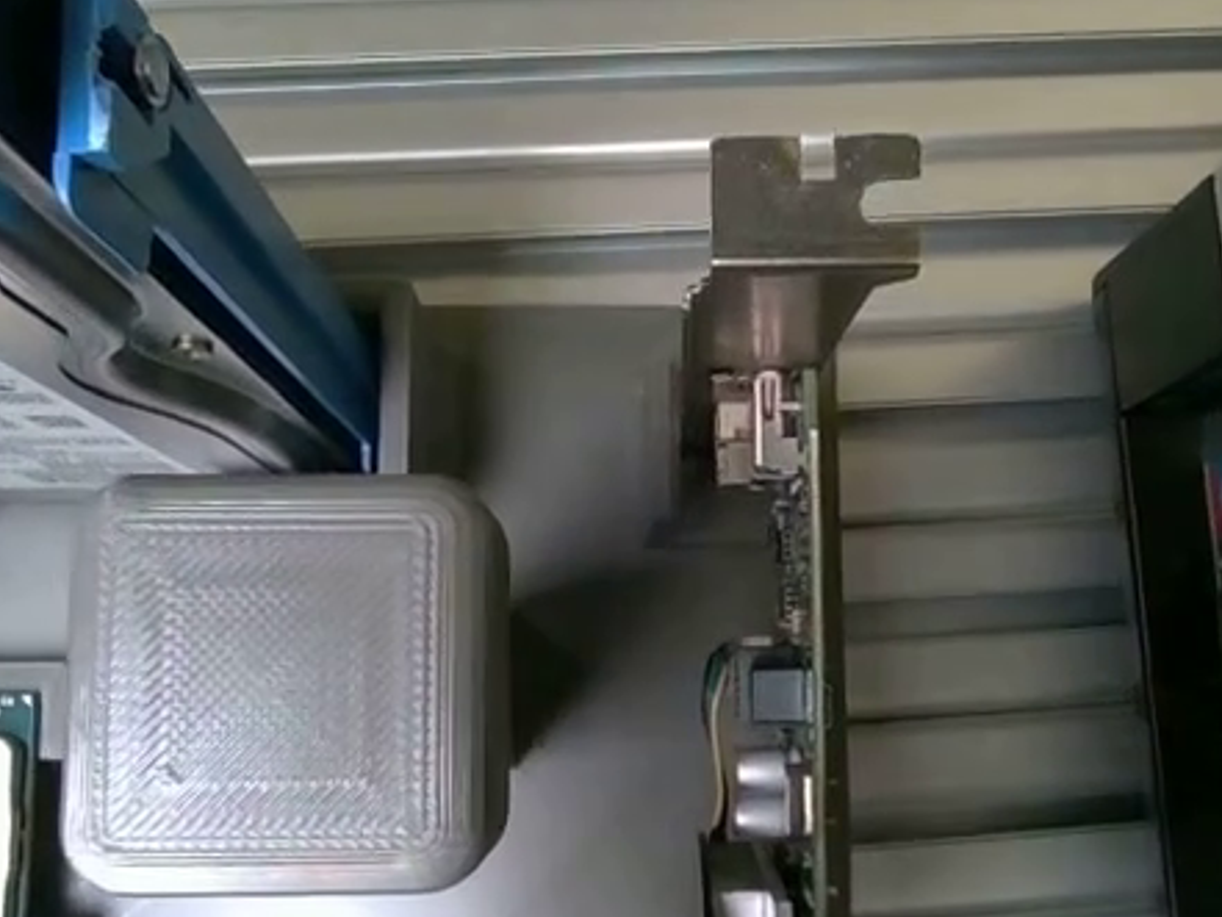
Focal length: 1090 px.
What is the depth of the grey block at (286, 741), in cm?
7.1
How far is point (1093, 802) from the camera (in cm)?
21.9
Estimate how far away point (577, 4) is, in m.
0.233
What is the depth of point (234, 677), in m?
0.071
